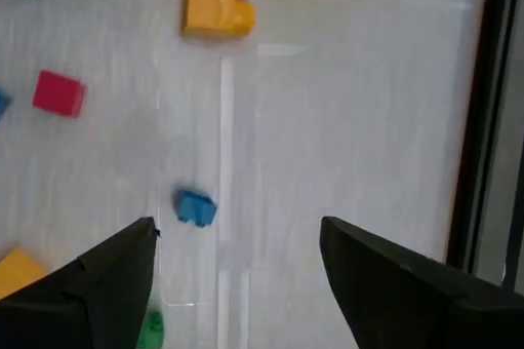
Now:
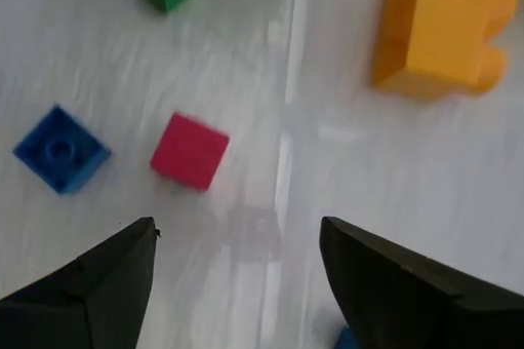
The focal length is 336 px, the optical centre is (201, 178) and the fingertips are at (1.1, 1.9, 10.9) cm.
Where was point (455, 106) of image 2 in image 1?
[237, 41]
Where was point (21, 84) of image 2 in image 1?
out of view
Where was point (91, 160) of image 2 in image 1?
out of view
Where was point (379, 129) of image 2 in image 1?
[190, 63]
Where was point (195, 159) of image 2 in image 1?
[63, 100]
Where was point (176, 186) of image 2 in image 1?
[59, 116]
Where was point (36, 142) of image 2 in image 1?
out of view
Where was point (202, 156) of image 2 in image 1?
[64, 96]
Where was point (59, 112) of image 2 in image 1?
out of view
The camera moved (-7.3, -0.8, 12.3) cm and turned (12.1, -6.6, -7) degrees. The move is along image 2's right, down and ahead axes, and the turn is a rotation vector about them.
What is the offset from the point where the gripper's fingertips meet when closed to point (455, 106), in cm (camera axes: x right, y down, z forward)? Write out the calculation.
In image 1: (237, 41)
Lens distortion: small
Without the rotation = (237, 41) rotated by (-12.1, 6.6, 7) degrees = (285, 124)
Disparity in x = 285 - 455 = -170 px
Pixels from centre = 285 - 201 = 84 px
Depth = (focal length × move right - pixels from centre × move ahead) / disparity = (336 × (-7.3) - 84 × 12.3) / (-170) = (-2452.8 - 1033.2) / (-170) = -3486 / (-170) = 20.5 cm
Right of the camera ≈ 15.7 cm
Down from the camera ≈ -4.5 cm
From the fingertips = (right, down, depth) - fingertips = (15.7, -4.5, 20.5) - (1.1, 1.9, 10.9) = (14.6, -6.4, 9.6) cm
If I closed now, would that point be between the fingertips? no
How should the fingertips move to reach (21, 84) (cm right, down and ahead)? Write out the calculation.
In image 1: out of view, so can't triangulate
Depth ≈ 19.0 cm
Right of the camera = (x - centre x) × depth / focal length = (21 - 201) × 19.0 / 336 = -10.2 cm
Down from the camera = (y - centre y) × depth / focal length = (84 - 178) × 19.0 / 336 = -5.3 cm
From the fingertips = (right, down, depth) - fingertips = (-10.2, -5.3, 19.0) - (1.1, 1.9, 10.9) = (-11.3, -7.2, 8.1) cm
If I closed now, would that point be between the fingertips? no
